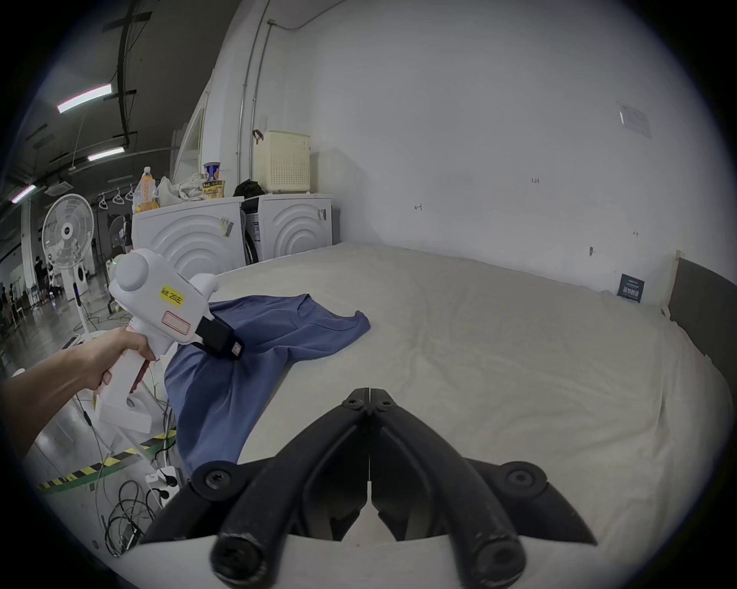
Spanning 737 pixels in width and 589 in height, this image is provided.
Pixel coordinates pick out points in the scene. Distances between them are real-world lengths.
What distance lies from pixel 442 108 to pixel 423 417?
141.6 cm

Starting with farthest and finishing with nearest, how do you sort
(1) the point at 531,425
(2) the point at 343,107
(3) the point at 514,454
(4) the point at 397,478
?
(2) the point at 343,107, (1) the point at 531,425, (3) the point at 514,454, (4) the point at 397,478

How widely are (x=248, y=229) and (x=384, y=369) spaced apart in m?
1.156

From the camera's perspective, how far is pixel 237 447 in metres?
0.178

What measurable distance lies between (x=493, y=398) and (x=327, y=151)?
183.0 centimetres

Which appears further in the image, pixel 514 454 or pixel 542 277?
pixel 542 277

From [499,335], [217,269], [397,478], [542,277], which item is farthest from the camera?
[217,269]

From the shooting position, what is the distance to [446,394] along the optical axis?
261mm

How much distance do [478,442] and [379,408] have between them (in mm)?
194

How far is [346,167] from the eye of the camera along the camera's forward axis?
55.60 inches

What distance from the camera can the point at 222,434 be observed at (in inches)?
7.42

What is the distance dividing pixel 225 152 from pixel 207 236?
4.048ft

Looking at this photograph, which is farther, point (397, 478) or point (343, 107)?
point (343, 107)

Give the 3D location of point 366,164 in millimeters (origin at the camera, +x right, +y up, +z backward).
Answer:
(-14, 882, -1310)

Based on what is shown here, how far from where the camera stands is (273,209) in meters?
1.070

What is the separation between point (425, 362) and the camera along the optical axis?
324 mm

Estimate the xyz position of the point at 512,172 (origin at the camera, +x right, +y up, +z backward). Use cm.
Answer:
(71.4, 60.4, -81.6)

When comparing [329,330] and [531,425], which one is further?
[329,330]

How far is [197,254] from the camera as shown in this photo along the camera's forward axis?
31.30 inches

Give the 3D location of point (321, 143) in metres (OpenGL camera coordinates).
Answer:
(-0.379, 1.226, -1.478)

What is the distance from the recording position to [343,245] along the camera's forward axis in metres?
1.232

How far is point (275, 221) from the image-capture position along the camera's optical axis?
1100 millimetres

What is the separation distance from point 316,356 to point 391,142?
4.450ft
